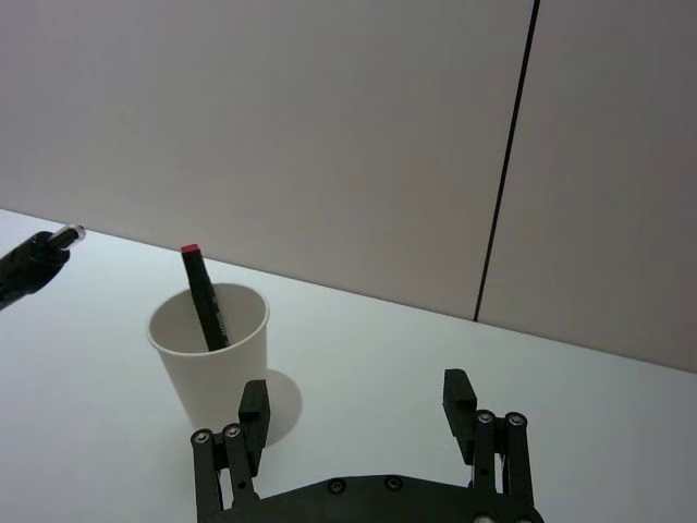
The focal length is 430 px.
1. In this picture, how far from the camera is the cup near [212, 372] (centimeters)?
29.2 centimeters
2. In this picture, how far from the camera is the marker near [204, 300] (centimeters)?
34.0 centimeters
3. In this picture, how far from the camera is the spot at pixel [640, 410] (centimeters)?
39.0 centimeters
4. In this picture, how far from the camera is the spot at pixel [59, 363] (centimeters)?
43.5 centimeters
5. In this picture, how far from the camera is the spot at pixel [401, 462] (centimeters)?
34.4 centimeters
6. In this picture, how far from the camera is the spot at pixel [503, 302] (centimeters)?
46.8 centimeters
